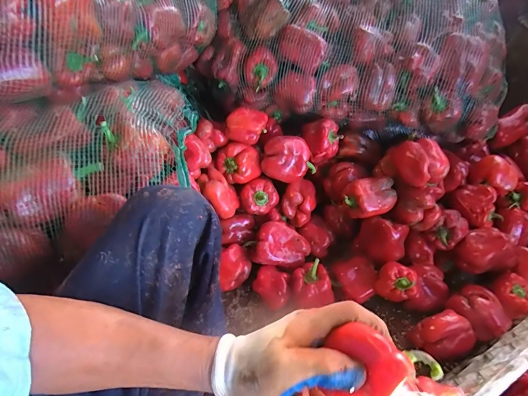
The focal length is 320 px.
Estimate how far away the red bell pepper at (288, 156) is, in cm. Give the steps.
Endpoints: (261, 166), (314, 166)
Physical size ≈ 12.8 cm
Apparent size = 314 − 261 = 53 px
Distance from the camera = focal length × physical size ÷ apparent size = 320 × 12.8 ÷ 53 = 77.3 cm
